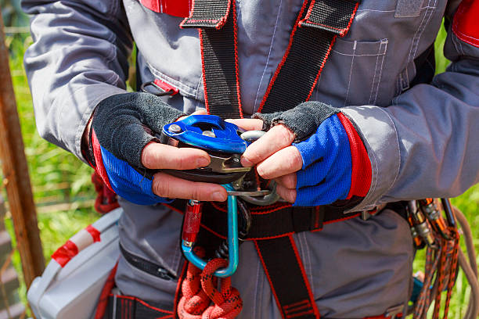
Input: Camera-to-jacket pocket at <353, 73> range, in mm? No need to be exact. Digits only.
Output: 801
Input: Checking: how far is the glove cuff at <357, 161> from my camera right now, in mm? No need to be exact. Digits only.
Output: 745
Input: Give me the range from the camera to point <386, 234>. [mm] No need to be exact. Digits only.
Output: 871
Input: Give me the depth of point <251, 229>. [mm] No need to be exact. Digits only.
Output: 832
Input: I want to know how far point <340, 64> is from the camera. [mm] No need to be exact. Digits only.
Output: 800
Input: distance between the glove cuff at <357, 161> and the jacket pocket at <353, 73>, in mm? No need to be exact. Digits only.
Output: 114
